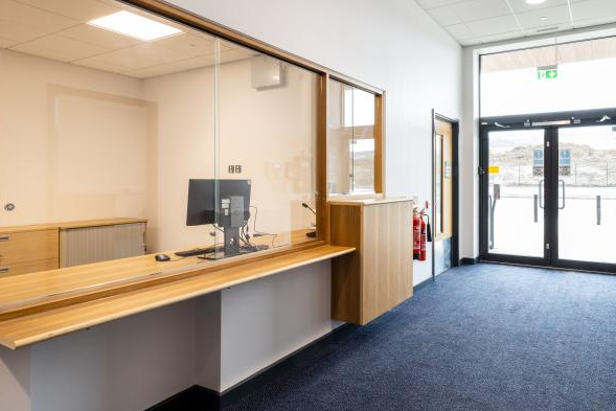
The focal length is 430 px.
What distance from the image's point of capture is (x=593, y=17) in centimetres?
491

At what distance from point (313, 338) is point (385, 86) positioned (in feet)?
7.85

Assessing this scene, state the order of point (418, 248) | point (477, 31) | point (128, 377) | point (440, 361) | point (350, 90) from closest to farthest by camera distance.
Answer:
point (128, 377) < point (440, 361) < point (350, 90) < point (418, 248) < point (477, 31)

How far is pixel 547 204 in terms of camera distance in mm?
5831

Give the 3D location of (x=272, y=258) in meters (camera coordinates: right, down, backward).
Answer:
(-0.23, 0.35, -2.88)

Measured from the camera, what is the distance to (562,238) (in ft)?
19.1

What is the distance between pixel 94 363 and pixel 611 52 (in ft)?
21.7

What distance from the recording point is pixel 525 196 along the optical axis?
6.01m

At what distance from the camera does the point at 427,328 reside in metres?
3.66

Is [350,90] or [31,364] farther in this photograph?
[350,90]

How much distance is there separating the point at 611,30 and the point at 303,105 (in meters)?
4.63

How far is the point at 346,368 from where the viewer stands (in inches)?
116

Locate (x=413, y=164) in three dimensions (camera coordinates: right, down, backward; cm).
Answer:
(117, -45, -467)

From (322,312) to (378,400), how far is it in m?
0.93

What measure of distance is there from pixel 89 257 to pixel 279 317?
1.22 metres

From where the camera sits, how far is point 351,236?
3.24 meters

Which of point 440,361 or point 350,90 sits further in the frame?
point 350,90

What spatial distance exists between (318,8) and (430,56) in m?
2.42

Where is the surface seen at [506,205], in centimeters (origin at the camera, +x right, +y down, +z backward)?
(295, 0, -621)

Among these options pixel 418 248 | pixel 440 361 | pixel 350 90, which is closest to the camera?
pixel 440 361

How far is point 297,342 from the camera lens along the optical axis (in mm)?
3096

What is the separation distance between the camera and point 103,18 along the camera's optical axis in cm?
221

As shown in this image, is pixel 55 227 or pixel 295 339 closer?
pixel 55 227
